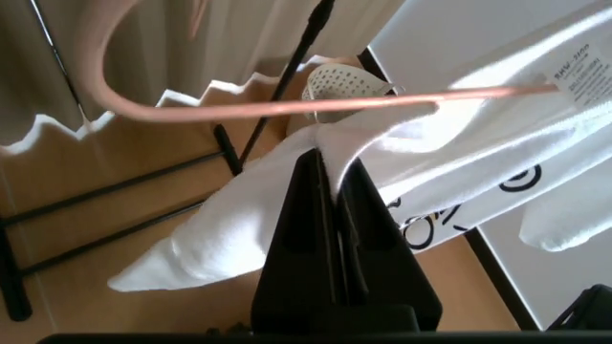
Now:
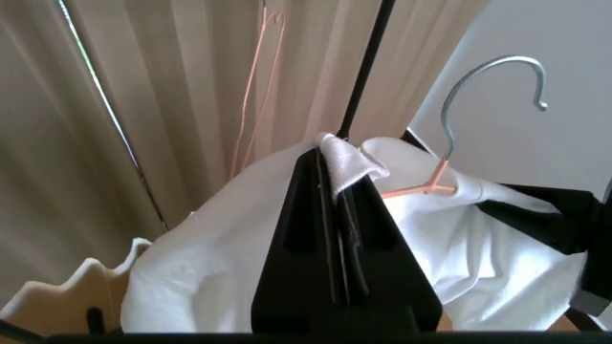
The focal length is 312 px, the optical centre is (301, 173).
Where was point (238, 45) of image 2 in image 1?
out of view
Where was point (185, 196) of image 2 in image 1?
[109, 69]
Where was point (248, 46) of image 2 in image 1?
out of view
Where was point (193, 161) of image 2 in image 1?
[121, 20]
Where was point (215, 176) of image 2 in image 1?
[150, 50]
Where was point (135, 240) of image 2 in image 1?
[38, 116]
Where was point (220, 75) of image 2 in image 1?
out of view
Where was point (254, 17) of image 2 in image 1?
out of view
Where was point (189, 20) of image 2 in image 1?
out of view
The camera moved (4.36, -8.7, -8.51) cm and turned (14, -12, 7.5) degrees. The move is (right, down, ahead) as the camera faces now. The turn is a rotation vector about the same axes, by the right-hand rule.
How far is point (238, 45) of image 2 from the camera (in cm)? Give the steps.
Match in image 1: out of view, so can't triangulate
Depth ≈ 79.1 cm
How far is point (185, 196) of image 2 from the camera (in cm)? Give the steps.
Match in image 1: (109, 69)
Lens distortion: small
Corrected for the turn = (109, 69) rotated by (-14, 12, -7.5) degrees = (190, 173)
Disparity in y = 173 - 196 = -23 px
Pixels from centre = 173 - 173 = 0 px
Depth = (focal length · move down - pixels from centre · move ahead) / disparity = (312 · (-8.7) - 0 · (-8.51)) / (-23) = (-2714.4 - 0) / (-23) = -2714.4 / (-23) = 118.0 cm
